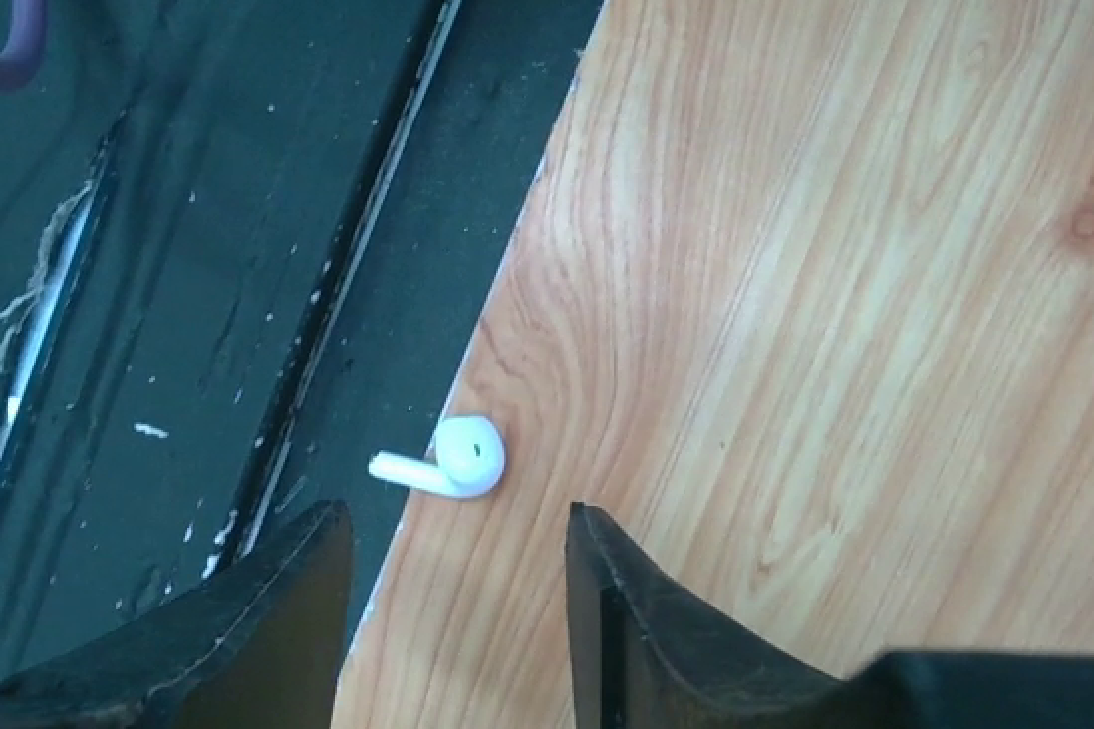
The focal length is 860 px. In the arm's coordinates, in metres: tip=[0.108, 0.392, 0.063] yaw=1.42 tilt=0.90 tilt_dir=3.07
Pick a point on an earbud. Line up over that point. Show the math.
Earbud: pixel (463, 475)
Going straight down, the gripper lands at: (481, 507)
Gap right in the image ~ -0.003 m
Gap up in the image ~ 0.008 m
Image right, in the arm's axes = (cos(yaw), sin(yaw)) = (cos(1.42), sin(1.42)) = (0.150, 0.989)
Image up, in the arm's axes = (-sin(yaw), cos(yaw)) = (-0.989, 0.150)
Move = gap right * image right + gap up * image up = -0.003 * (0.150, 0.989) + 0.008 * (-0.989, 0.150) = (-0.008, -0.002) m
Goal = tip + move = (0.108, 0.392) + (-0.008, -0.002) = (0.100, 0.390) m
Distance to move = sqrt((-0.008)**2 + (-0.002)**2) = 0.008 m
Lined up before the move (within 0.02 m)? 0.008 < 0.02, so yes
